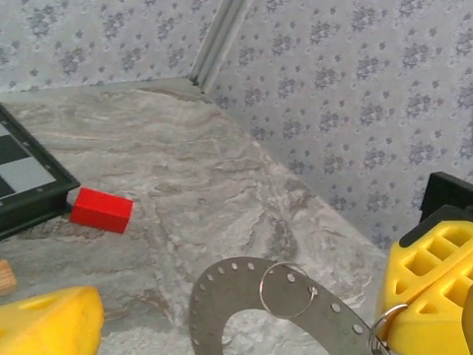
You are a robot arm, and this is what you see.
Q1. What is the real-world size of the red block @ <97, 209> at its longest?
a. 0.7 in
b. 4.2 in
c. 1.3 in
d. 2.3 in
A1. d. 2.3 in

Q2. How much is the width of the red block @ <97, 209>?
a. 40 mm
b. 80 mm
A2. a. 40 mm

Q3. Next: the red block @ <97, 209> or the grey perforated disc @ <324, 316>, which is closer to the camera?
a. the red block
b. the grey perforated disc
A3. b. the grey perforated disc

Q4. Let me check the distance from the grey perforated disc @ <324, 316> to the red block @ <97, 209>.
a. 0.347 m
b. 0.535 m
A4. a. 0.347 m

